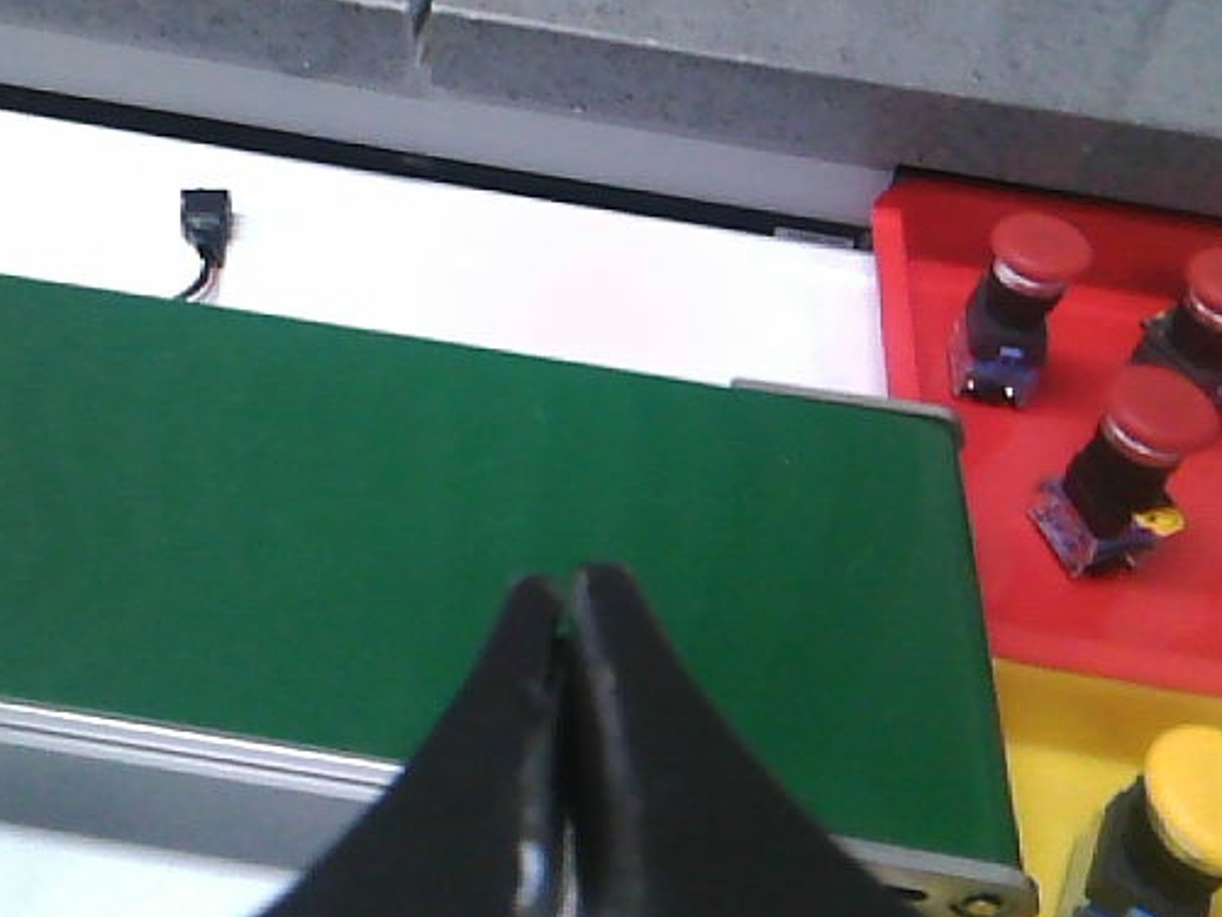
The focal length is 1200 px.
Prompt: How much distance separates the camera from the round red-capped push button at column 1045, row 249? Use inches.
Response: Somewhere near 18.1in.

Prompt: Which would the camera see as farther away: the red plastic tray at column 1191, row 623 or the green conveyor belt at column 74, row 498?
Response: The red plastic tray lies farther out.

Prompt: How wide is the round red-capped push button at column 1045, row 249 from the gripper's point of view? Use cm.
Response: Best guess: 3.6cm.

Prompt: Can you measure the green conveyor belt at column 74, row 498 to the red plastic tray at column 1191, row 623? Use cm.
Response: 37.9cm

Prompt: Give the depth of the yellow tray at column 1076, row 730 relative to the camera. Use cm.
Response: Approximately 39.1cm.

